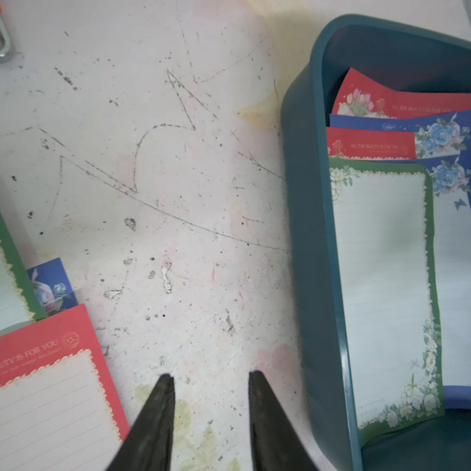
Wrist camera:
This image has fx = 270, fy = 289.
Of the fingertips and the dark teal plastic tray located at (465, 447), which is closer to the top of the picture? the fingertips
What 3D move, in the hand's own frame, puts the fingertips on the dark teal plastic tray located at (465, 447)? right 22.5 centimeters; down 17.7 centimeters; forward 7.2 centimeters
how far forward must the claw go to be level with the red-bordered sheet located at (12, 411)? approx. 4.4 centimeters
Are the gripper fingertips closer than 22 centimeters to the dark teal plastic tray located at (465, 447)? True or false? false
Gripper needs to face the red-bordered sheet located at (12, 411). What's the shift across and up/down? left 12.7 centimeters; down 8.3 centimeters
